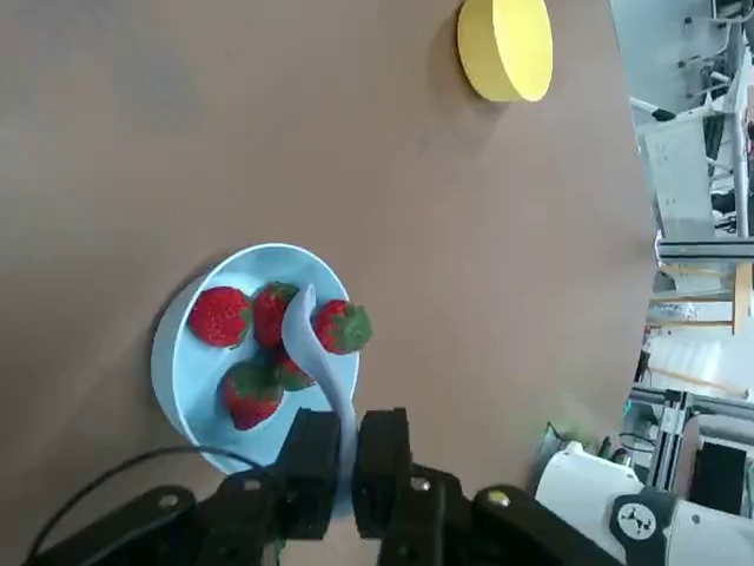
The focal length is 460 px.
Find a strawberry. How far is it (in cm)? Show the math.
Pixel: (343, 328)
Opposite edges: (343, 301), (343, 354)
Apparent size = 354 − 301 = 53 px
Real size ≈ 3.0 cm
Distance from the camera = focal length × real size ÷ apparent size = 460 × 3.0 ÷ 53 = 26.0 cm
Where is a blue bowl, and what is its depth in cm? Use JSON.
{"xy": [189, 372], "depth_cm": 24.1}
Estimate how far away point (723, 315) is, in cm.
314.1
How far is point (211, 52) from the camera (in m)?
0.253
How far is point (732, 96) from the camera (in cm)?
210.9
